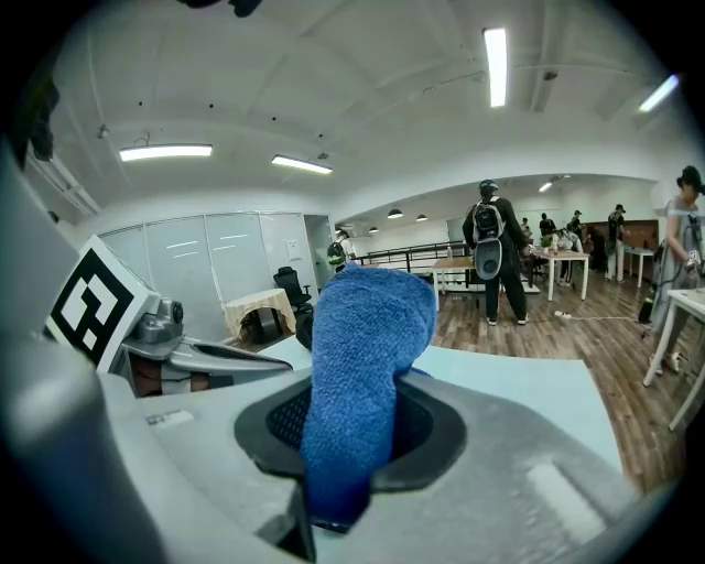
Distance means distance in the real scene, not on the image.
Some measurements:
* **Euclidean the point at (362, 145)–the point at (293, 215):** 221 centimeters
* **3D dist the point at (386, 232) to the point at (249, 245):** 471 centimeters
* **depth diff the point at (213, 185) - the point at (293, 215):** -128 centimeters
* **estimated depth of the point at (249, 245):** 281 centimeters
